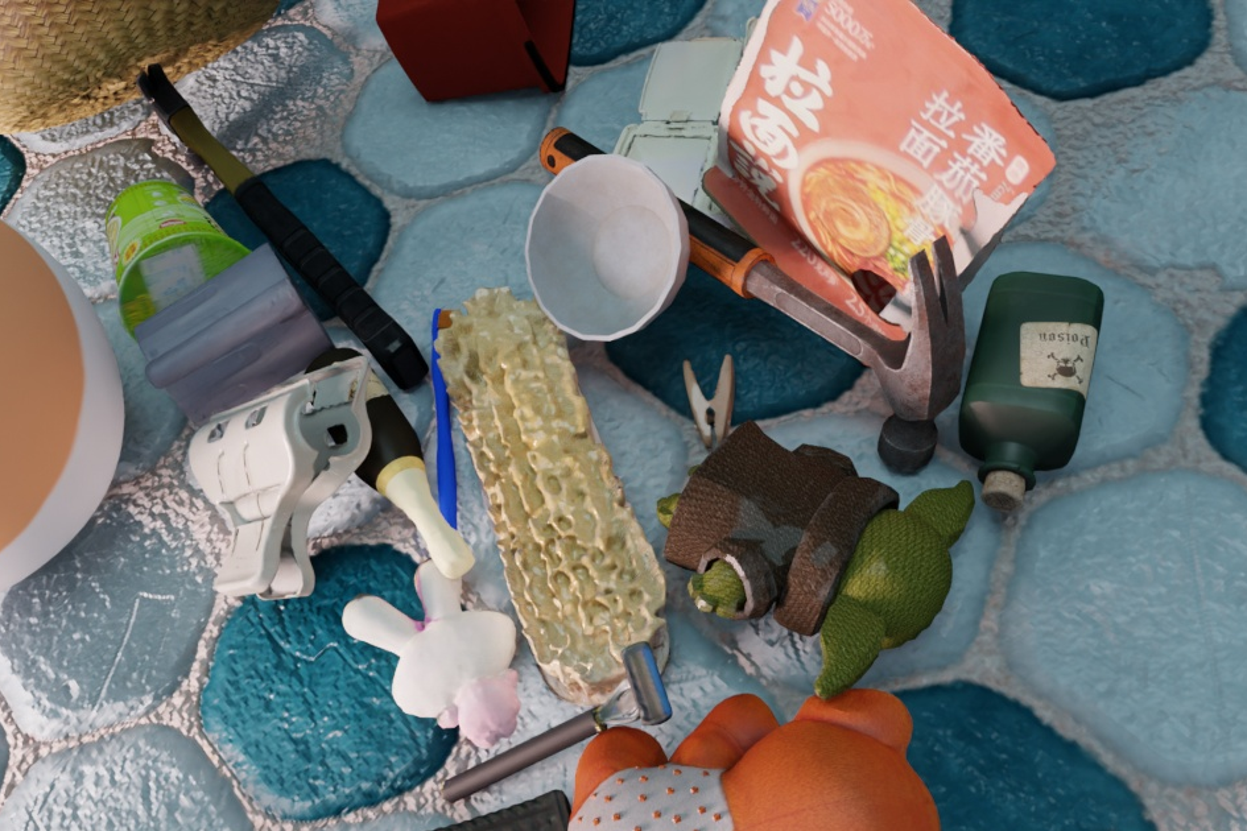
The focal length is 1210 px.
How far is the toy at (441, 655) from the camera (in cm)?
67.0
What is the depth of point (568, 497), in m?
0.670
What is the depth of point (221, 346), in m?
0.735
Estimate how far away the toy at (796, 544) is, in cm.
63.1
